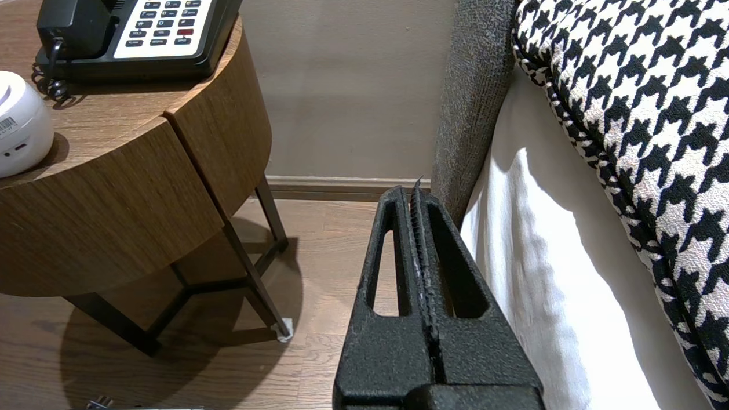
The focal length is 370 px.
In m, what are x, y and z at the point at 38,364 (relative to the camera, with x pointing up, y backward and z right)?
(-0.315, -0.742, -0.644)

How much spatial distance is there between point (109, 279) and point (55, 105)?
0.555ft

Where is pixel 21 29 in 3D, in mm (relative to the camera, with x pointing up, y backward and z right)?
(203, -439, -397)

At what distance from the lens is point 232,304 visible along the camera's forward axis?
81.5cm

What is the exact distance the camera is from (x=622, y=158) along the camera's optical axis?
0.726 feet

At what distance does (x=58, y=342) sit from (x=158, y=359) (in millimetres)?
224

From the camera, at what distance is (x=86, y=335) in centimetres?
78.0

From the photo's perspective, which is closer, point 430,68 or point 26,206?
point 26,206

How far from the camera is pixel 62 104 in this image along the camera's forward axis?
347 millimetres

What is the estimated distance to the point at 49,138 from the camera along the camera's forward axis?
291 millimetres

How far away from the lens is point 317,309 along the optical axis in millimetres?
795

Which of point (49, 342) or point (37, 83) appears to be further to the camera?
point (49, 342)

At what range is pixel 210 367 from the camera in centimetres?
72.8

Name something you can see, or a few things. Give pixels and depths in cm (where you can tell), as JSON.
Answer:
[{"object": "table", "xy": [187, 148]}, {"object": "phone", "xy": [140, 29], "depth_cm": 35.9}]

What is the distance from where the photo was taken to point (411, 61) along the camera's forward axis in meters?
0.628

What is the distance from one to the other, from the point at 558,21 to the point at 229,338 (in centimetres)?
76.3

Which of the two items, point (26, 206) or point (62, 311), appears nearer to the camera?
point (26, 206)

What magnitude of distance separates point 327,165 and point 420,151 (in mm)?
203
